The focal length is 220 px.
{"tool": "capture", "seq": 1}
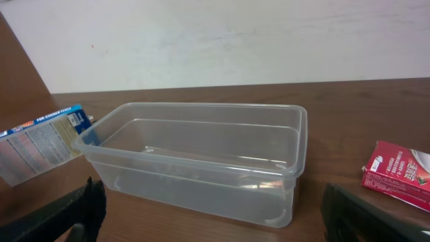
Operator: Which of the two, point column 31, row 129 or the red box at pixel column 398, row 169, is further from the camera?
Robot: point column 31, row 129
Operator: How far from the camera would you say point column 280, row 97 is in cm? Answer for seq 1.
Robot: approx. 52.5 cm
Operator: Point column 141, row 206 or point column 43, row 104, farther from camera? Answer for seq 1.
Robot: point column 43, row 104
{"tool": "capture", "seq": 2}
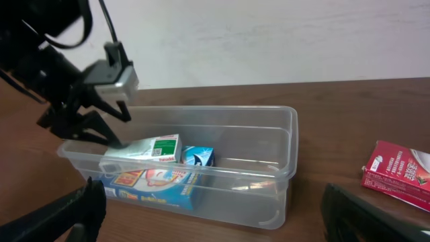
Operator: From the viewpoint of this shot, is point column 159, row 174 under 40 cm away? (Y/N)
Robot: Y
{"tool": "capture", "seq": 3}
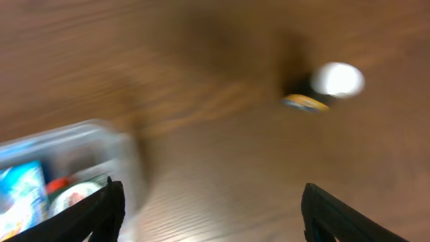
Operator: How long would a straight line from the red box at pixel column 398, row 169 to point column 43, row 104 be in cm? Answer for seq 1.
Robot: approx. 105.2 cm
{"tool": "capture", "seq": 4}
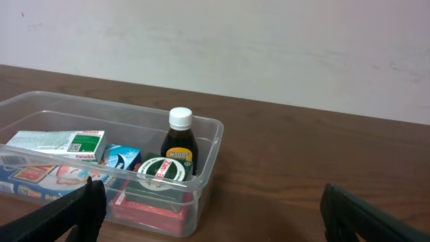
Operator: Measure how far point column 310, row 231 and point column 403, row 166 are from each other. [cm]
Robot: approx. 26.6 cm
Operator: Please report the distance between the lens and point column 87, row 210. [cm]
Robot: approx. 8.2 cm
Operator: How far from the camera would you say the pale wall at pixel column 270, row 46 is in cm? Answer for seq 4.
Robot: approx. 53.9 cm
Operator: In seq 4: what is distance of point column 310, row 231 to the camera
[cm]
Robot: approx. 27.4 cm
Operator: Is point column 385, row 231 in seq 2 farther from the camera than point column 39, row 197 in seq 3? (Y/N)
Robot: N
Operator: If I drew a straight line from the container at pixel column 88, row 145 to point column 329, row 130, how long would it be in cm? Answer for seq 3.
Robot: approx. 35.1 cm
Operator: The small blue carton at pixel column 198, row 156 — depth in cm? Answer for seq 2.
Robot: approx. 33.8 cm
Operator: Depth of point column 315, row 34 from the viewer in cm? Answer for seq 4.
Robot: approx. 50.8 cm
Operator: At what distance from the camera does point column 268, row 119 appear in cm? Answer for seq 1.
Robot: approx. 30.6 cm
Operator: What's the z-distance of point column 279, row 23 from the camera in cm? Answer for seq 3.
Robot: approx. 33.6 cm
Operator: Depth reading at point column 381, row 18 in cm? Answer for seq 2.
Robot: approx. 45.5 cm
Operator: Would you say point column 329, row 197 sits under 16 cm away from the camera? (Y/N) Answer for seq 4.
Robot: Y
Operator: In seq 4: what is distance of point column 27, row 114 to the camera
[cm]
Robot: approx. 33.5 cm
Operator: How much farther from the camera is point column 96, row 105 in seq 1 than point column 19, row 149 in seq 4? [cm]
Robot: 47.2 cm
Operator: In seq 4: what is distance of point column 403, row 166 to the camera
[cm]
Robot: approx. 39.9 cm
